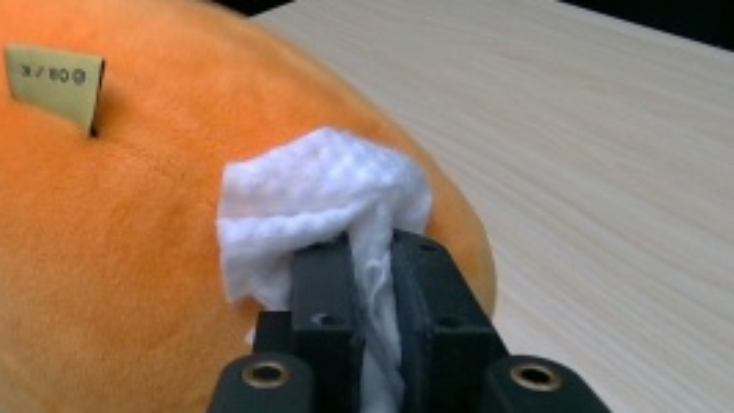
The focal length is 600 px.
> Which direction should a lid resting on the small yellow tag at [53, 81] be shifted in the image to cover the crumpled white wipe instead, left or right?
Right
> For someone facing the lens head-on, which arm, left or right, could reach the orange fabric at [122, 205] without crossing their body?
Right
> Scanning upward from the bottom edge of the image, which of the small yellow tag at [53, 81] or the crumpled white wipe do you hit first?
The crumpled white wipe
> Counting pixel columns from the left edge, does the small yellow tag at [53, 81] come before the middle column?
Yes
> For a loop over y counting up from 0 in top-left-origin pixel coordinates, which is reached first, the small yellow tag at [53, 81] or the crumpled white wipe?
The small yellow tag
